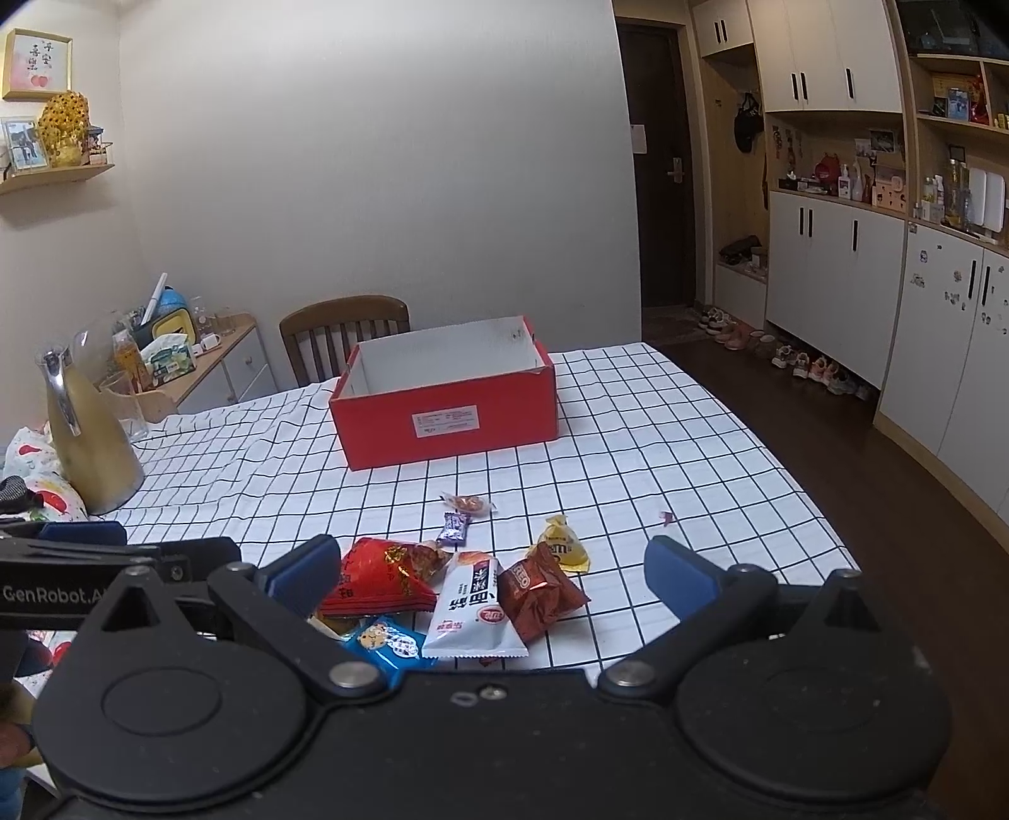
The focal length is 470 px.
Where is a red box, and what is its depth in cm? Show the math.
Location: (478, 385)
Edges: (330, 410), (554, 374)
Span in the image = sqrt((554 - 330)^2 + (410 - 374)^2) = 227 px
True span ≈ 27.4 cm
Depth = focal length * true span / span in the image = 470 * 27.4 / 227 = 56.7 cm
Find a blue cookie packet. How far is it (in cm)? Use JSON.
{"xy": [379, 641], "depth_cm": 32.7}
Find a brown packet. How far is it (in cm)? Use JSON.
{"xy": [537, 593], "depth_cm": 33.3}
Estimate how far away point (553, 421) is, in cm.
59.2
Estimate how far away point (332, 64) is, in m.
1.001
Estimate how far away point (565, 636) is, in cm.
35.6
